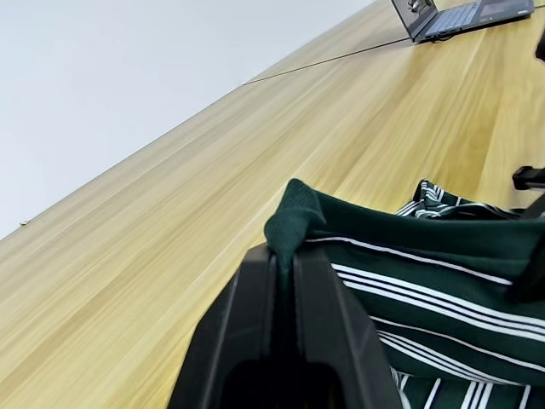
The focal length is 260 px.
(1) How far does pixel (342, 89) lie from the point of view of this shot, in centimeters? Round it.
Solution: approximately 54 cm
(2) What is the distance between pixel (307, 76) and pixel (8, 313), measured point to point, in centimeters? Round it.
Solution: approximately 81 cm
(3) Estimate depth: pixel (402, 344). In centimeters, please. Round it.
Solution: approximately 12 cm
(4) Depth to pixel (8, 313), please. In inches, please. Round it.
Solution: approximately 13 in
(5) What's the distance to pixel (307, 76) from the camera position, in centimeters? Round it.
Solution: approximately 75 cm
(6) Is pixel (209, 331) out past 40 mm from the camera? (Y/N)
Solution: Y
